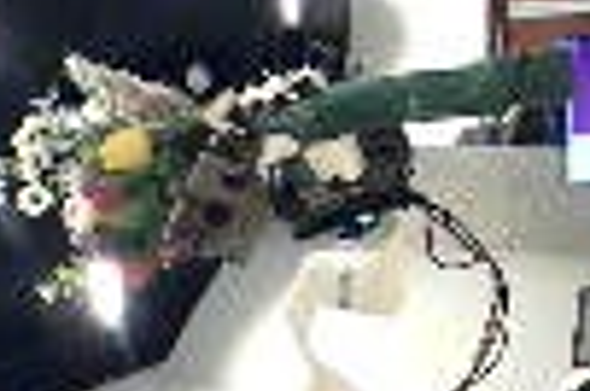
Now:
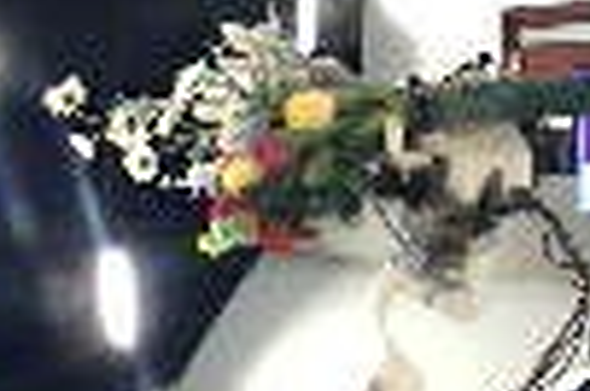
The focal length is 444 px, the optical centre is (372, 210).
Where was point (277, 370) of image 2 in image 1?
[267, 344]
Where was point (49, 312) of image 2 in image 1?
[36, 293]
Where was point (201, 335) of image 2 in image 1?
[187, 311]
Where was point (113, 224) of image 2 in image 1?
hidden
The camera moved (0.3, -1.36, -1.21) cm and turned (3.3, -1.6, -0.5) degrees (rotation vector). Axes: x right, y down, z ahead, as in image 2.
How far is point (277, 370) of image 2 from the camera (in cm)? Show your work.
In image 1: (267, 344)
Lens distortion: too large to triangulate
Estimated depth ≈ 280.3 cm
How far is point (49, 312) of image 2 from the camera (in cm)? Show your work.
In image 1: (36, 293)
Lens distortion: too large to triangulate
Estimated depth ≈ 232.5 cm
